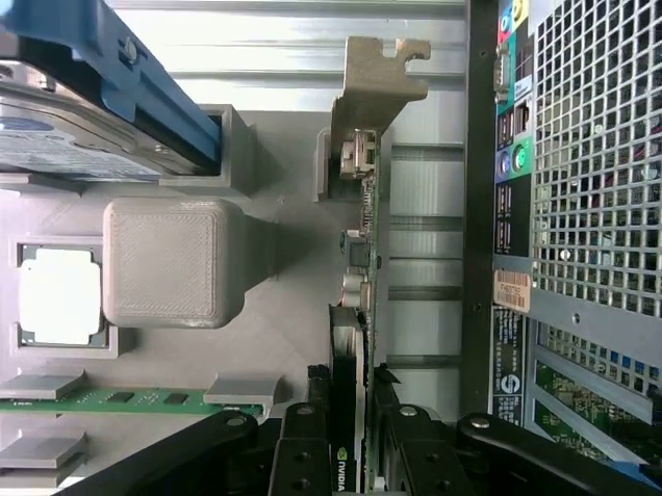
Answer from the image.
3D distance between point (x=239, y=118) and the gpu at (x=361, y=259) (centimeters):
9.8
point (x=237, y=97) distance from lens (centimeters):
23.1
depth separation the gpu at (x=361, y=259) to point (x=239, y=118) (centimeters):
4.5
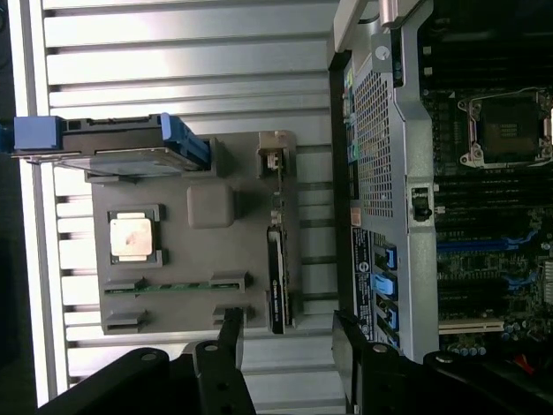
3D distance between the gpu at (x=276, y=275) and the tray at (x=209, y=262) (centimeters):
10.3
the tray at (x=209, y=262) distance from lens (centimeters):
36.9
